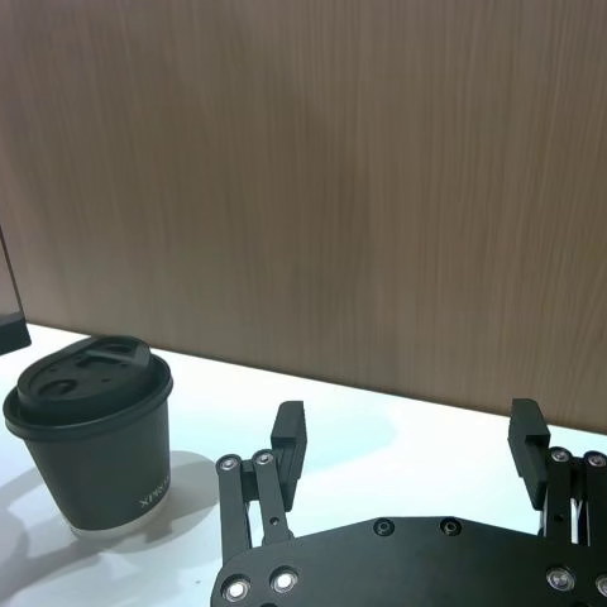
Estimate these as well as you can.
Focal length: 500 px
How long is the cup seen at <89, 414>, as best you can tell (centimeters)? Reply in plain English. The longest visible dimension of the cup seen at <89, 414> is 11.7 centimeters.
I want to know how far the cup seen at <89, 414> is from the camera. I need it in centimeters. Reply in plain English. The depth of the cup seen at <89, 414> is 26.6 centimeters.
